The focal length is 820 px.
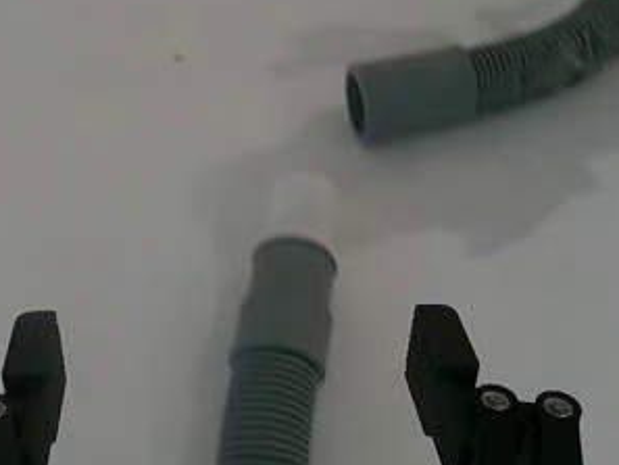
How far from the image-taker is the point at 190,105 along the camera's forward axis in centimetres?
34.8

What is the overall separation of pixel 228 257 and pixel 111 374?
0.196 feet

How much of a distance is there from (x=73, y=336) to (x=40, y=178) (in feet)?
0.260

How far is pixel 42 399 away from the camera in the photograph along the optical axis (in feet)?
0.480

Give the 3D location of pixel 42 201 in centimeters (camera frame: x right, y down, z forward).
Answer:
(-10.7, -1.3, 32.0)

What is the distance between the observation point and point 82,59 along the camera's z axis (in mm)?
370

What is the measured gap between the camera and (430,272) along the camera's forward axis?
0.286 m

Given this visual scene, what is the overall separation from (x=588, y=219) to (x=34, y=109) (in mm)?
230

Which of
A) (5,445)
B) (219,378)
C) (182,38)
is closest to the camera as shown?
(5,445)

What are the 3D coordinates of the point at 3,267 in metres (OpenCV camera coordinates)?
(-0.117, 0.014, 0.302)

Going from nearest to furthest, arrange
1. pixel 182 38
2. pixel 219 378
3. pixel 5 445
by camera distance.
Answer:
pixel 5 445 < pixel 219 378 < pixel 182 38

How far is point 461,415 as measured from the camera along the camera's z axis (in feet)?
0.492

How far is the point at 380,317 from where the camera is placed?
0.277m

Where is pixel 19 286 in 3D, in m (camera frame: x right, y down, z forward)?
(-0.108, 0.020, 0.297)

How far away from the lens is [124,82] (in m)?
0.359

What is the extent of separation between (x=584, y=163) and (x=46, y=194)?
8.07 inches

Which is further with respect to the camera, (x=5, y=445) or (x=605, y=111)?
(x=605, y=111)

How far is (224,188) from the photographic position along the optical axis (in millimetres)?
319

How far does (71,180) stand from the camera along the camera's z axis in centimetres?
32.6

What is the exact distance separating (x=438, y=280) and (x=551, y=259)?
3.8 cm

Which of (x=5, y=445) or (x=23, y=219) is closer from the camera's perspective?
(x=5, y=445)

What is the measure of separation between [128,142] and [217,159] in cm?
4.0
